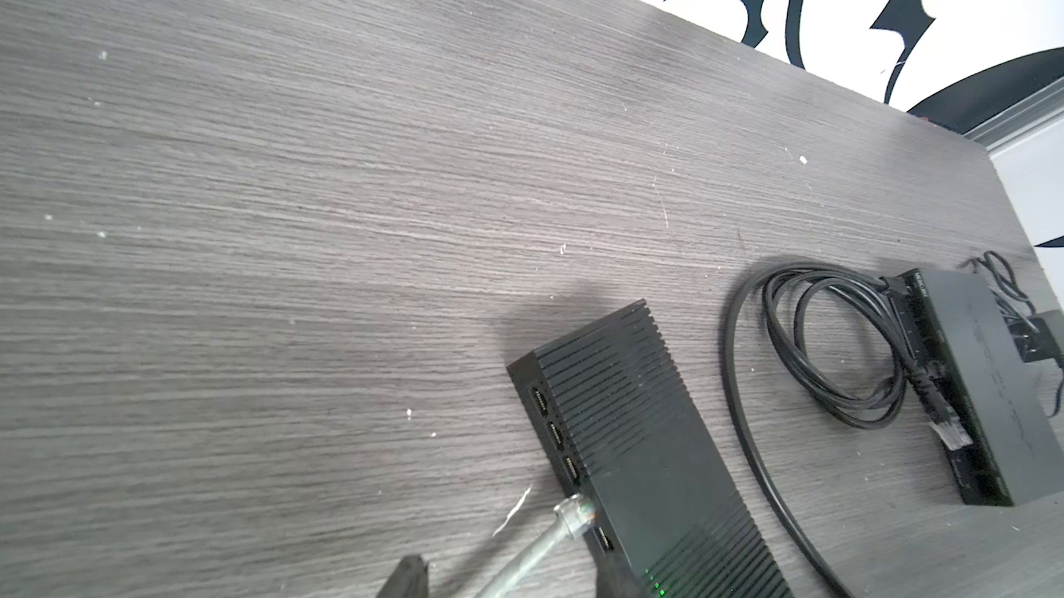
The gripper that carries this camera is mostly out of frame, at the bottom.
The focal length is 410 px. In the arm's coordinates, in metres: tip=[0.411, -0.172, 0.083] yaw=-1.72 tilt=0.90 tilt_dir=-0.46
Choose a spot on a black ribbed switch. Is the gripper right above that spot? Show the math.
Black ribbed switch: pixel (657, 489)
Going straight down, the gripper lands at: (436, 558)
Error right in the picture ~ 0.082 m
Error up in the picture ~ 0.022 m
Picture right, in the arm's axes = (cos(yaw), sin(yaw)) = (cos(-1.72), sin(-1.72)) = (-0.149, -0.989)
Picture up, in the arm's axes = (-sin(yaw), cos(yaw)) = (0.989, -0.149)
Move = error right * picture right + error up * picture up = 0.082 * (-0.149, -0.989) + 0.022 * (0.989, -0.149) = (0.010, -0.084) m
Goal = tip + move = (0.411, -0.172) + (0.010, -0.084) = (0.421, -0.256) m
Distance to move = sqrt(0.010**2 + (-0.084)**2) = 0.085 m
Lined up (within 0.02 m)? 0.085 >= 0.02, so no
